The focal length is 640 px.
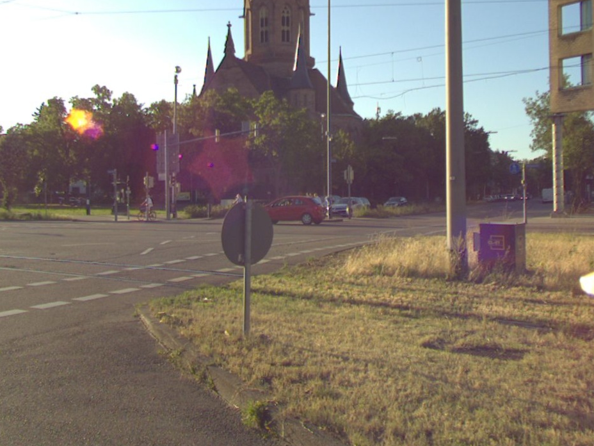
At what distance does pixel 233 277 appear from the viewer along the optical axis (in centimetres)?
1103

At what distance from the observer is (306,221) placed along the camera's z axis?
107 feet

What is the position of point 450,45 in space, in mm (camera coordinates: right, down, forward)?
(2425, -2745, 10109)

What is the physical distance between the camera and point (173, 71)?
53.9 metres

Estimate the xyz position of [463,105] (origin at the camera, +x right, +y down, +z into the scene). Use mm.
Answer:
(2630, -1822, 10193)

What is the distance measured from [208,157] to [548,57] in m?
42.0

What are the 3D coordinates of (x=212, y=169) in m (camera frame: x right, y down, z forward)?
(-10.29, -6.28, 76.52)

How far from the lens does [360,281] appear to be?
1037 centimetres

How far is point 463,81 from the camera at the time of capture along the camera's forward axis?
402 inches

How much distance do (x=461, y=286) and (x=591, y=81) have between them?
3720 centimetres

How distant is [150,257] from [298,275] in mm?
4475

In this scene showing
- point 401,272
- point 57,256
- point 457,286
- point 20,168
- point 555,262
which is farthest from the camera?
point 20,168

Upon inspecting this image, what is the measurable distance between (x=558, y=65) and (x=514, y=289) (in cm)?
3852

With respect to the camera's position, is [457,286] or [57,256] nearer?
[457,286]

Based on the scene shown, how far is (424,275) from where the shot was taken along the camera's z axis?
10.3 metres

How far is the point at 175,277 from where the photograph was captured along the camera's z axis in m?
11.1

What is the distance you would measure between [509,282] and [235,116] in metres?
71.3

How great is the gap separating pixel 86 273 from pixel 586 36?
39257mm

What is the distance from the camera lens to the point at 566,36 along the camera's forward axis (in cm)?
4232

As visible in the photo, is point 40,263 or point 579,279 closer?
point 579,279

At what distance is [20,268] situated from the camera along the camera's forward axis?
41.3 ft

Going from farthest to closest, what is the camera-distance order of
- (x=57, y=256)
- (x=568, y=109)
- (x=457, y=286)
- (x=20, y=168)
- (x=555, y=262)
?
(x=20, y=168) → (x=568, y=109) → (x=57, y=256) → (x=555, y=262) → (x=457, y=286)

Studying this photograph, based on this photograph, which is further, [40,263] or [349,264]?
[40,263]
